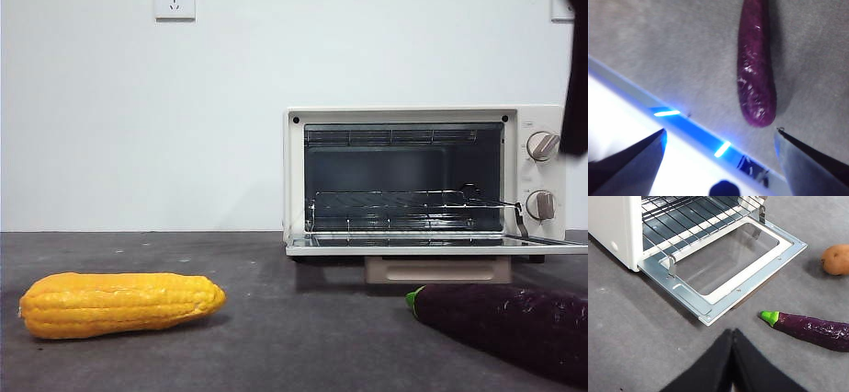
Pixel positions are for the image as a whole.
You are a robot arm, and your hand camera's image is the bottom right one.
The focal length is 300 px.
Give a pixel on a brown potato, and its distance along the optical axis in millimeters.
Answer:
(844, 259), 575 millimeters

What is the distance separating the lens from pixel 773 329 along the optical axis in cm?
50.0

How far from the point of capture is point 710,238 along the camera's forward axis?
57.0 centimetres

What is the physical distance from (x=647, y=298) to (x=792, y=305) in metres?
0.254

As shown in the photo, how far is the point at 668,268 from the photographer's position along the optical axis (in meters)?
0.493

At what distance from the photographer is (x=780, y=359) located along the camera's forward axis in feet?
1.534

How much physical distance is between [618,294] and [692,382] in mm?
440

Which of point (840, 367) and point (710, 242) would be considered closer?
point (840, 367)

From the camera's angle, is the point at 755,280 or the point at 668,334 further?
the point at 755,280

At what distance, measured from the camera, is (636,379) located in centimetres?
41.3

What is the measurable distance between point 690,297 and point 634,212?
14.3cm

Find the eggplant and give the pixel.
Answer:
(813, 331)

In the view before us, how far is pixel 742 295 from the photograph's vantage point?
0.472m

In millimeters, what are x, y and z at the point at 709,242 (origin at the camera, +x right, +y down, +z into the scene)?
(-17, -96, 562)

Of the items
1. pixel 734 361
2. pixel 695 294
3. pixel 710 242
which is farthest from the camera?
pixel 710 242

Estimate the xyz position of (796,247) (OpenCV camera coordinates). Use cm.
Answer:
(15.3, -9.1, 57.7)

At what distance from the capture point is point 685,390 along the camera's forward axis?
0.083 m

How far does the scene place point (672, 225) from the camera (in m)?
0.594

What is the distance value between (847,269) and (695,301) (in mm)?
322
